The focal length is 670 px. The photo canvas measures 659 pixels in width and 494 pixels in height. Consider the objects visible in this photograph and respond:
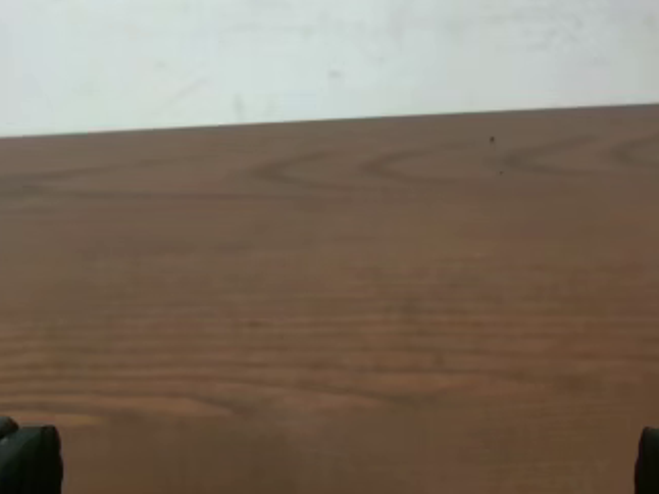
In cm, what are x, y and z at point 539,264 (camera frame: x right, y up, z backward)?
(13.3, -1.1, -41.4)

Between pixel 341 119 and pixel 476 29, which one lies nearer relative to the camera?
pixel 476 29

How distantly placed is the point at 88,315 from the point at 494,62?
1.354 feet

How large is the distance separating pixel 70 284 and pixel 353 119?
30.7cm

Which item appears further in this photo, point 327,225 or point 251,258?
point 327,225

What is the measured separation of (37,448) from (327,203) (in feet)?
1.34

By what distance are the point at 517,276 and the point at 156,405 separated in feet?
0.73

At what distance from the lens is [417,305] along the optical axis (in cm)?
38.8

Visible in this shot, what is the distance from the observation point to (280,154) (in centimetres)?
56.4

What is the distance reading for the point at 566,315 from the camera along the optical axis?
371 millimetres

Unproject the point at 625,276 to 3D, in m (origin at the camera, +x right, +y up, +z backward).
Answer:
(0.182, -0.018, -0.399)

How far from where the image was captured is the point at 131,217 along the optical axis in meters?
0.49

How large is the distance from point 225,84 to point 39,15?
0.16 meters

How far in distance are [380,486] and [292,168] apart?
308mm

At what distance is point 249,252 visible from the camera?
0.44 metres

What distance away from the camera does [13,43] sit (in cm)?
57.2

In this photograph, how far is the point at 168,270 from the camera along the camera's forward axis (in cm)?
43.0

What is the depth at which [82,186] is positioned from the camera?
0.54m

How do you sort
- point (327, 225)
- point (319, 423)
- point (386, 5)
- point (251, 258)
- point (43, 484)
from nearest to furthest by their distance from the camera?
point (43, 484) < point (319, 423) < point (251, 258) < point (327, 225) < point (386, 5)

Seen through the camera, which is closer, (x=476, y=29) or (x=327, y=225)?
(x=327, y=225)

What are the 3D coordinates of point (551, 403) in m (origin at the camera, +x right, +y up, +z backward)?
(0.108, -0.076, -0.319)

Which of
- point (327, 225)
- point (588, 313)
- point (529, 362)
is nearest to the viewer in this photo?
point (529, 362)

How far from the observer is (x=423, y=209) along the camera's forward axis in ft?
1.56
